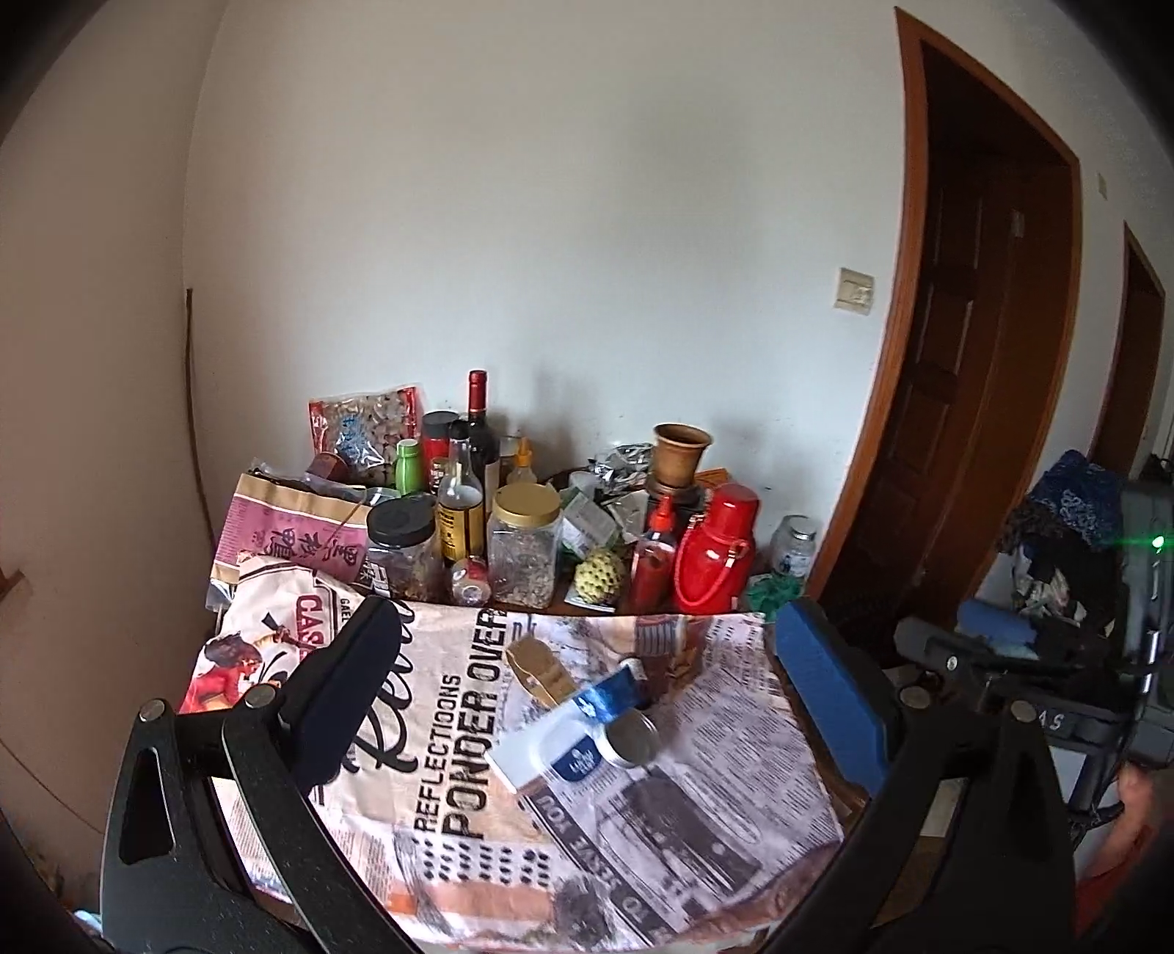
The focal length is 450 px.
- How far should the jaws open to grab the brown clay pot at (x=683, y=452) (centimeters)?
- roughly 6.5 centimeters
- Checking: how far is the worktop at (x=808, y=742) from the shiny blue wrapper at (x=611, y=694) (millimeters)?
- roughly 262 millimeters
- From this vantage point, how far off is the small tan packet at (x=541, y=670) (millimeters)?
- roughly 470 millimeters
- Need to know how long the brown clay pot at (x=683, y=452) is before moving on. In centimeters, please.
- roughly 9.6 centimeters
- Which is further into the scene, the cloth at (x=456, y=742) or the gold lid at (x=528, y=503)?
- the gold lid
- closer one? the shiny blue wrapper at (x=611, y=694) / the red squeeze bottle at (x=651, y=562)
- the shiny blue wrapper
